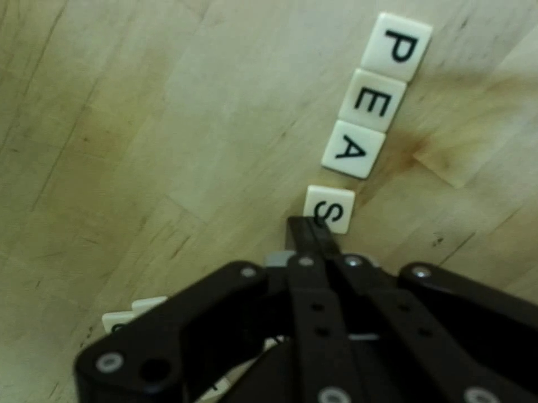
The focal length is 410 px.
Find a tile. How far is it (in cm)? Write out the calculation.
Location: (374, 93)
Edge pixels: (346, 92), (397, 108)
Size in the image = sqrt((397 - 346)^2 + (108 - 92)^2) = 53 px
Physical size ≈ 1.9 cm
Distance = focal length * physical size / size in the image = 410 * 1.9 / 53 = 14.7 cm
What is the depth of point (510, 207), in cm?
16.0
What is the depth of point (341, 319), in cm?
9.3
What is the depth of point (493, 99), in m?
0.15
